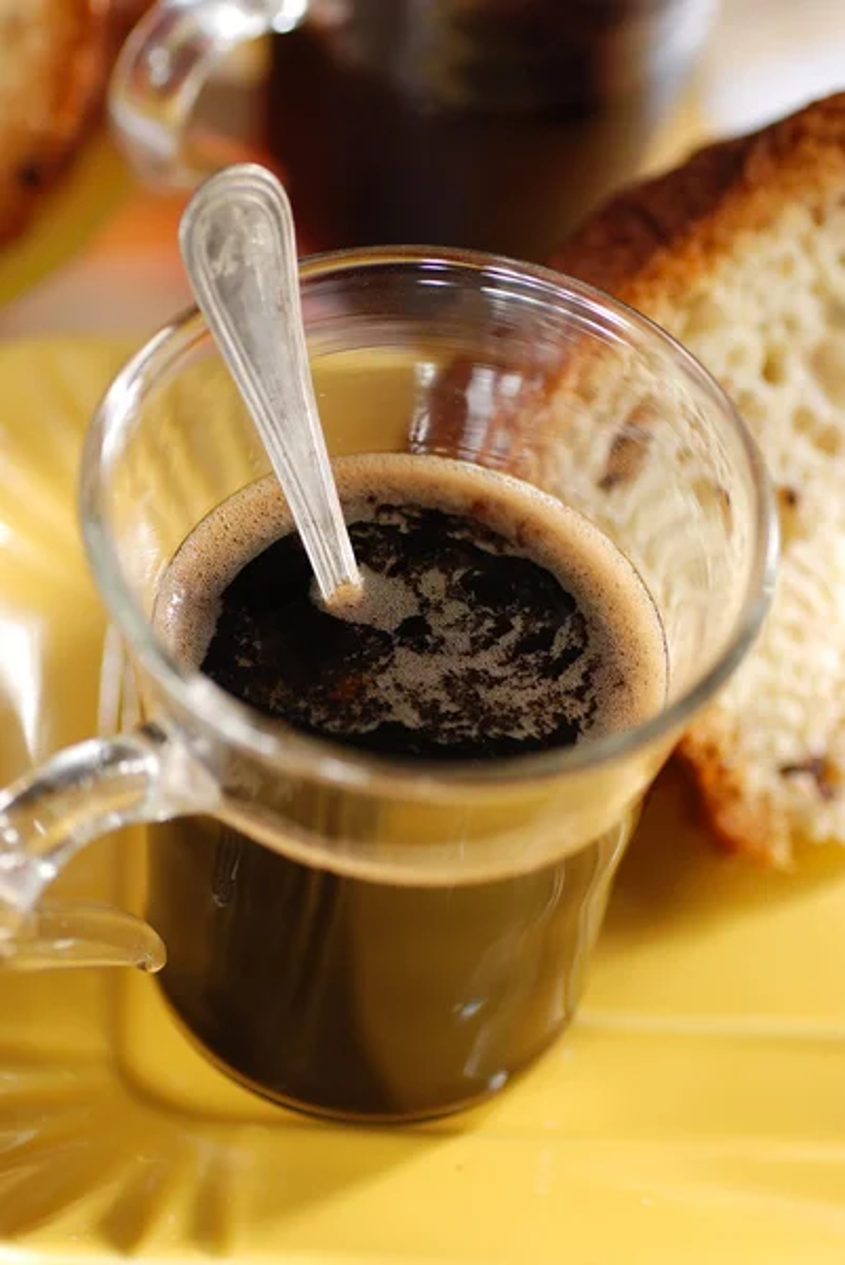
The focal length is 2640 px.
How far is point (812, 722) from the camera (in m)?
0.30
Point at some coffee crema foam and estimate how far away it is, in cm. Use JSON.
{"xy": [437, 616], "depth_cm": 26.0}
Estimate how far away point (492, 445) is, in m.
0.28
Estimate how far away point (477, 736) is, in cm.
25.0
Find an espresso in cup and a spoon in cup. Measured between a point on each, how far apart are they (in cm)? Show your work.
Espresso in cup: pixel (403, 690), depth ≈ 25.3 cm
Spoon in cup: pixel (268, 353), depth ≈ 25.3 cm
Difference in the image plane ≈ 3.5 cm
Depth difference = 25.3 − 25.3 = 0.0 cm
Straight-line distance = √(difference in the image plane² + depth difference²) = √(3.5² + 0.0²) = 3.5 cm
